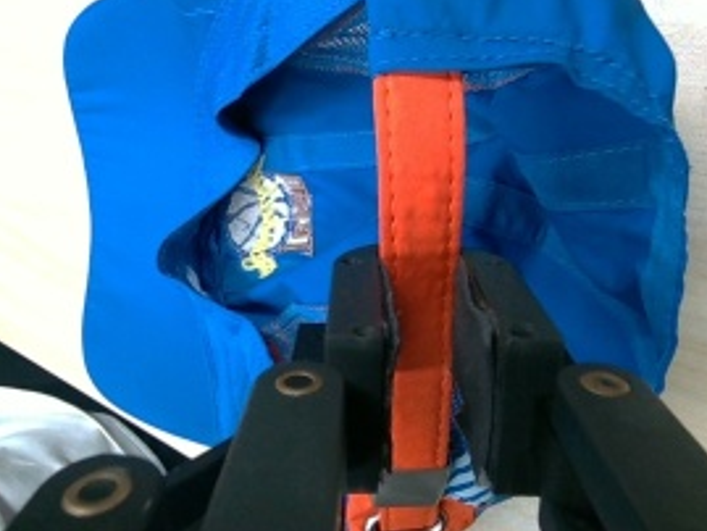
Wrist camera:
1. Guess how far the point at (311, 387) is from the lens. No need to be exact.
Around 3 in.
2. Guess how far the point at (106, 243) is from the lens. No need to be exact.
Around 10 in.
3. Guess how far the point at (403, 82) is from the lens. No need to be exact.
Around 3 in.
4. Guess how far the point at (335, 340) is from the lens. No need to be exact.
Around 3 in.
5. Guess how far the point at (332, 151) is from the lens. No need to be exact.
Around 8 in.
